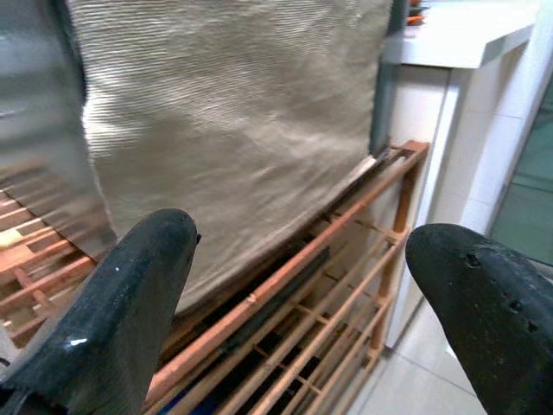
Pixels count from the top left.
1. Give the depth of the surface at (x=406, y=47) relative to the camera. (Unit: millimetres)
around 519 mm
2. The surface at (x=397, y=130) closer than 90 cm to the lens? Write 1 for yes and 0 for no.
1
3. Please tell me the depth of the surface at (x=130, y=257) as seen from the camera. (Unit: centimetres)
around 6.8 cm
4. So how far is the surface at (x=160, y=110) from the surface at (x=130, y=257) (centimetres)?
around 13.6 cm
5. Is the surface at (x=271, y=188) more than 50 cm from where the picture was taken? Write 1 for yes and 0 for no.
0
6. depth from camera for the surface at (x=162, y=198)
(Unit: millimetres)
around 209 mm
